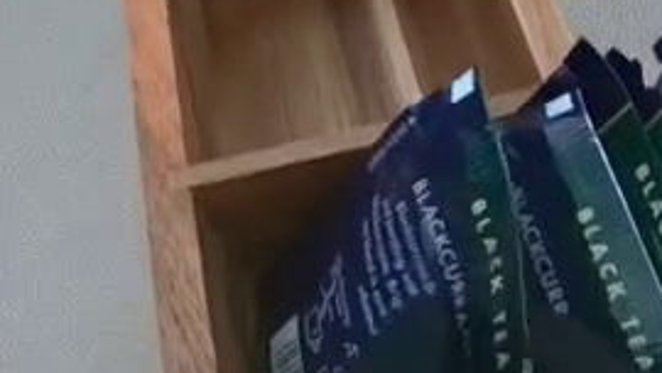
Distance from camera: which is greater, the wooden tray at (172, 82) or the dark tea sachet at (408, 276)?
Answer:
The wooden tray
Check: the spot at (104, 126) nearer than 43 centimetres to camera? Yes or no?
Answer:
Yes
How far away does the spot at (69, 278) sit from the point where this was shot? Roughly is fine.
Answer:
18 centimetres
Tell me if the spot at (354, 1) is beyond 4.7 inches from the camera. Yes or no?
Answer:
Yes
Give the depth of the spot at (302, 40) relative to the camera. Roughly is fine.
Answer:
20 centimetres
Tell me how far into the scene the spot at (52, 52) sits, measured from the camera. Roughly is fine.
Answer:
21 centimetres
